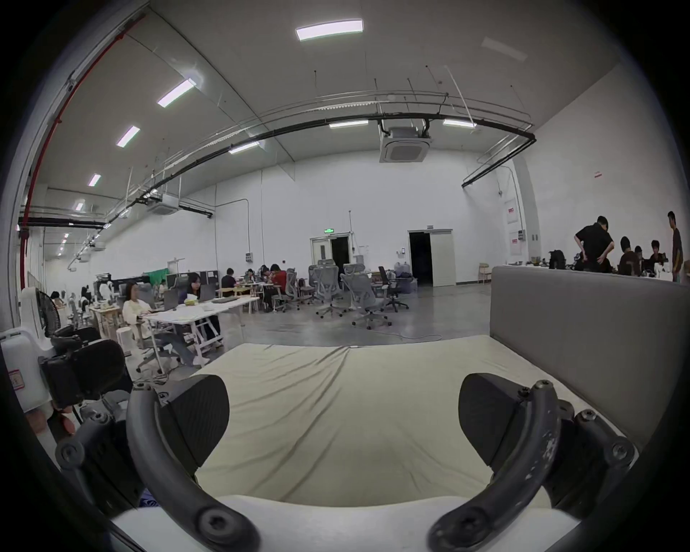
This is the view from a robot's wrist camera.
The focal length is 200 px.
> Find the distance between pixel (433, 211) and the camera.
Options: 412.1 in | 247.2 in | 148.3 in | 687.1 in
247.2 in
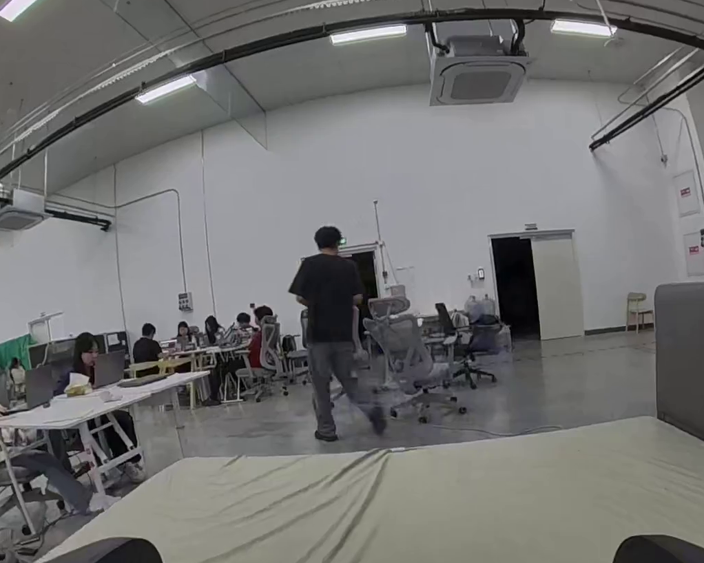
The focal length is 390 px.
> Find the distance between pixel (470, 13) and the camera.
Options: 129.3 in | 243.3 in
129.3 in
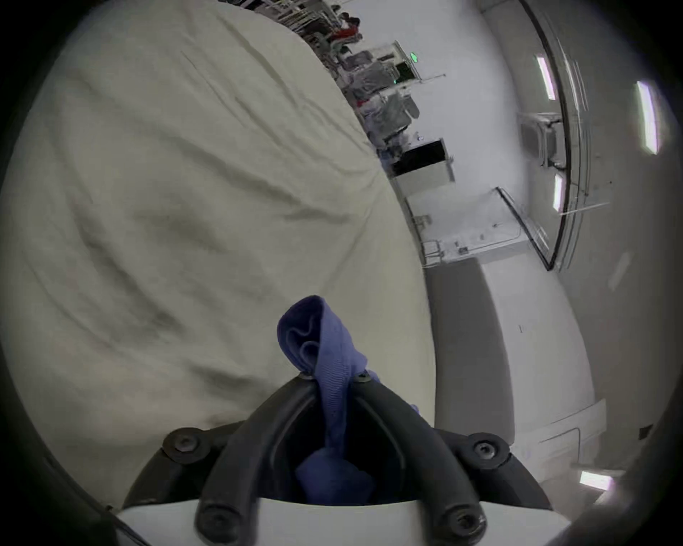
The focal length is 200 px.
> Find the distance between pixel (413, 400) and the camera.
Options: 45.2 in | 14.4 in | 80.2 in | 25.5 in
25.5 in
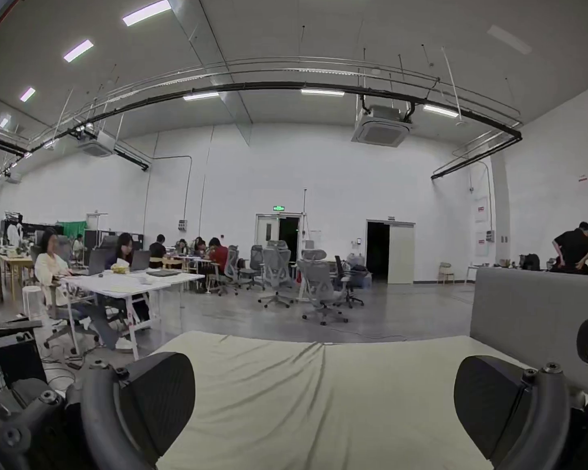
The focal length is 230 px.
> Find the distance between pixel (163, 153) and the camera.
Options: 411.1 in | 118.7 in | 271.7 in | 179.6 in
271.7 in
